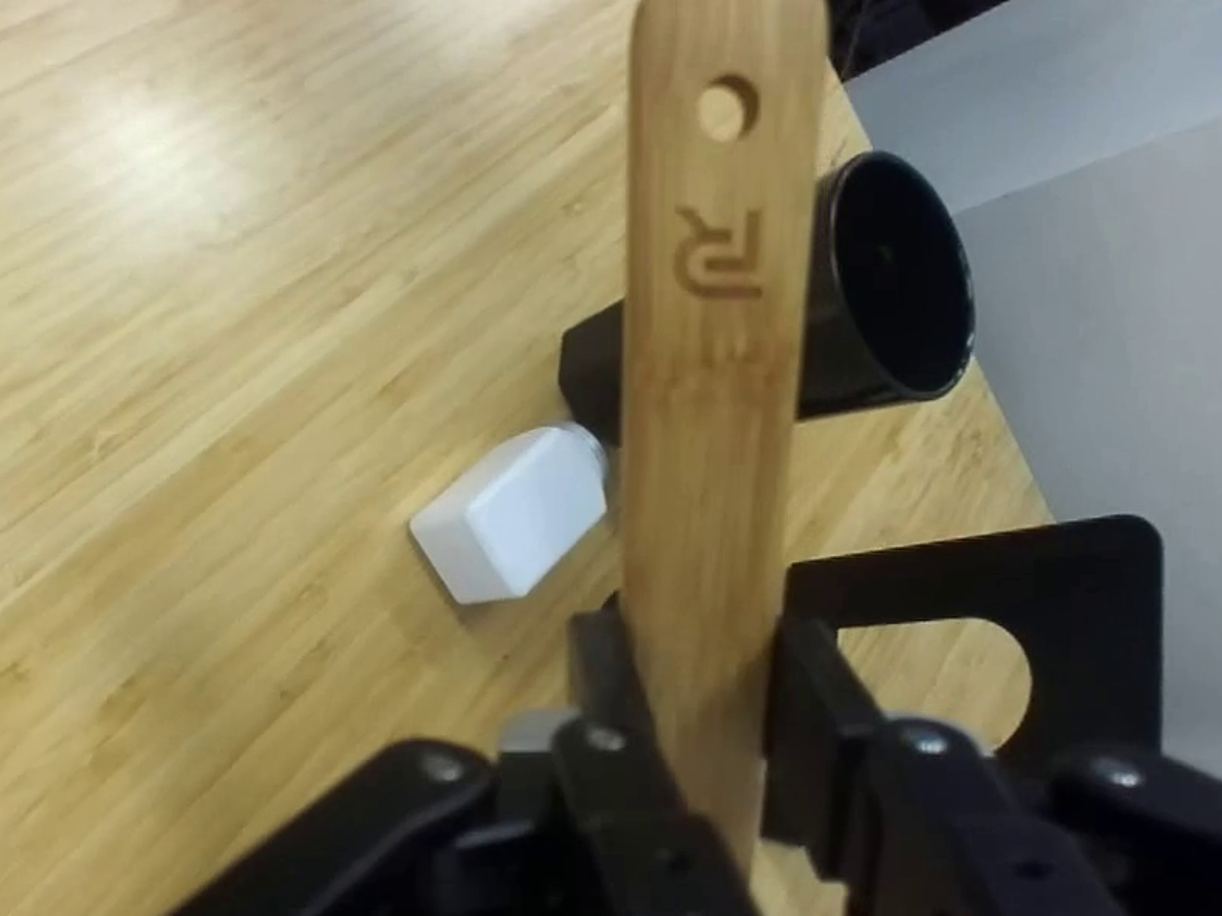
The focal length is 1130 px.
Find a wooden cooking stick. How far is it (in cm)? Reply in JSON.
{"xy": [725, 45], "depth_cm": 13.9}
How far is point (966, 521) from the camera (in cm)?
63.1
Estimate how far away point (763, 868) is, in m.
0.475
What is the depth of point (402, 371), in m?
0.386
